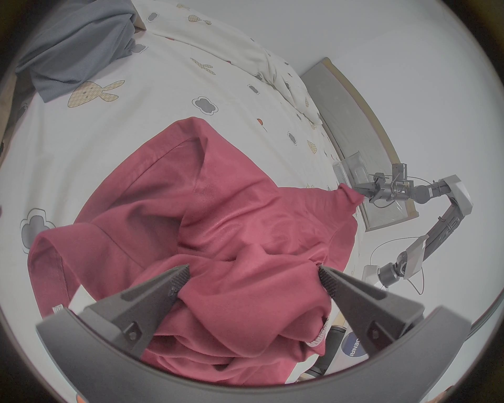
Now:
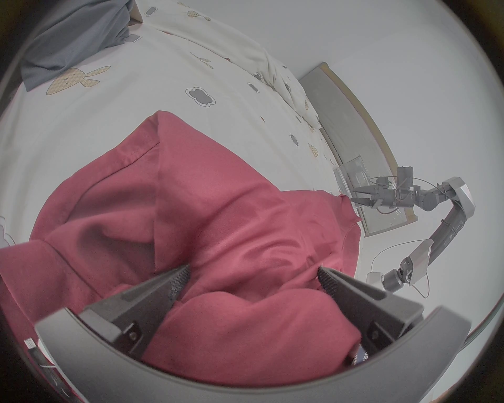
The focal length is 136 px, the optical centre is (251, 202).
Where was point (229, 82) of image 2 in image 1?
[230, 87]
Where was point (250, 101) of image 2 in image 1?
[249, 104]
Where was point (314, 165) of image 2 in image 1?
[311, 161]
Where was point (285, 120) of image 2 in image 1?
[284, 119]
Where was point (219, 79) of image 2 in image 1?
[221, 85]
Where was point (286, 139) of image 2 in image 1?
[284, 138]
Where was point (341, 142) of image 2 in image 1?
[343, 137]
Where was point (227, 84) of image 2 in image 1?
[229, 90]
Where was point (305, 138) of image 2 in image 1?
[305, 135]
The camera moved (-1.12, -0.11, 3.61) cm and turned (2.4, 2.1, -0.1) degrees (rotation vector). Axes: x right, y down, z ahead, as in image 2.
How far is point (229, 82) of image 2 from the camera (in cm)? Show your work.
In image 1: (230, 87)
Lens distortion: too large to triangulate
Estimated depth ~ 23.7 cm
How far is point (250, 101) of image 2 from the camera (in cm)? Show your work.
In image 1: (249, 104)
Lens distortion: too large to triangulate
Estimated depth ~ 26.2 cm
